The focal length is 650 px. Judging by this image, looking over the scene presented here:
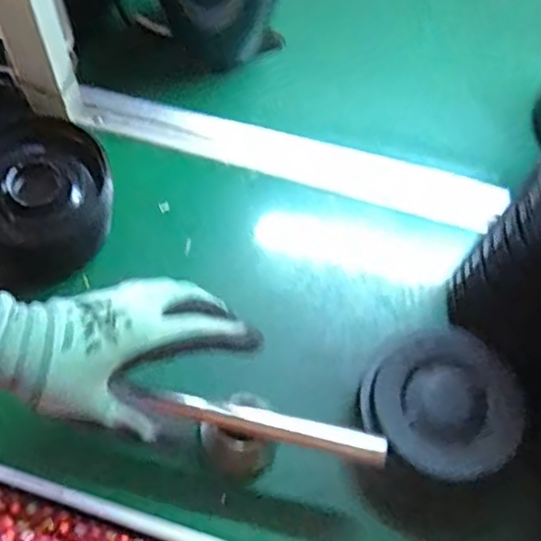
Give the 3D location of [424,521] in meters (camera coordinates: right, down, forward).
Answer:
(0.114, 0.188, 0.500)

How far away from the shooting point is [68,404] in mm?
373

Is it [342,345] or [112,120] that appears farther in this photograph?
[112,120]

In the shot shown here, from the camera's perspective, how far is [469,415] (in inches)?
19.73

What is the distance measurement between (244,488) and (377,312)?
0.610ft

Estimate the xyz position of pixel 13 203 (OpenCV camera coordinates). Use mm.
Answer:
(-212, -55, 520)

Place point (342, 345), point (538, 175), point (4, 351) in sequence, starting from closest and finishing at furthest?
point (4, 351)
point (538, 175)
point (342, 345)

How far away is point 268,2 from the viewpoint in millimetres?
612

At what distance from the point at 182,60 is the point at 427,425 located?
1.447ft

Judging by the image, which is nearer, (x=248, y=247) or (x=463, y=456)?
(x=463, y=456)

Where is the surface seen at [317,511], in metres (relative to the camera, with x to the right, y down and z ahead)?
(0.035, 0.185, 0.505)

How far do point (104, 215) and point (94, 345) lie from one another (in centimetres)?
16.6

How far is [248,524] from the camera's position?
0.495 meters

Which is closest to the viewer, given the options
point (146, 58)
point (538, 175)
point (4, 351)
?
point (4, 351)

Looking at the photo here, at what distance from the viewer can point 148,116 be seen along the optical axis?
633 millimetres

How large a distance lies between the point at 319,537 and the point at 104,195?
31.4 cm

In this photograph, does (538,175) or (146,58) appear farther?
(146,58)

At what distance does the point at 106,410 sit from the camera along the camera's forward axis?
1.238 ft

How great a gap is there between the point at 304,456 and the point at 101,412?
0.644 feet

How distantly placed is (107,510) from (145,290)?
7.34 inches

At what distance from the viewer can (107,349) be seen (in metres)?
0.379

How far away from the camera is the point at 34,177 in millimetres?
535

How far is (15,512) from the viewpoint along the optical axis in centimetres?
40.9
